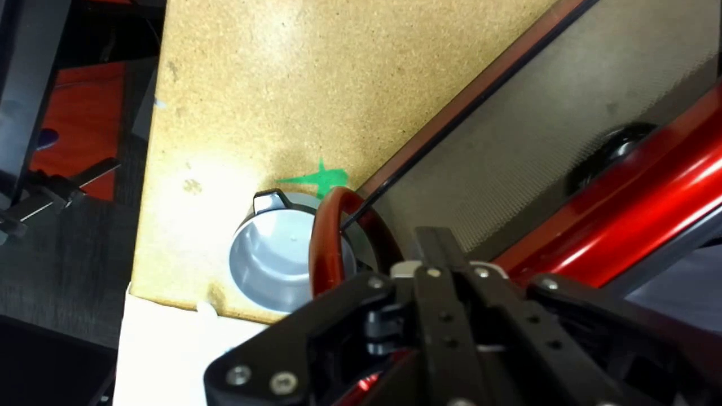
Check: the surface at column 87, row 350 nearer than 80 cm to camera?
a. No
b. Yes

a.

Tell me how far into the scene the surface at column 366, row 64 sits, measured from the camera.
a. 19 cm
b. 40 cm

b.

I want the one farther from the camera, the surface at column 199, row 56 or the surface at column 439, row 295.
a. the surface at column 199, row 56
b. the surface at column 439, row 295

a.

which is nearer, the surface at column 285, row 345 or the surface at column 129, row 124
a. the surface at column 285, row 345
b. the surface at column 129, row 124

a.

Report the depth value at the surface at column 409, row 132.
a. 24 cm
b. 14 cm
c. 43 cm

c.

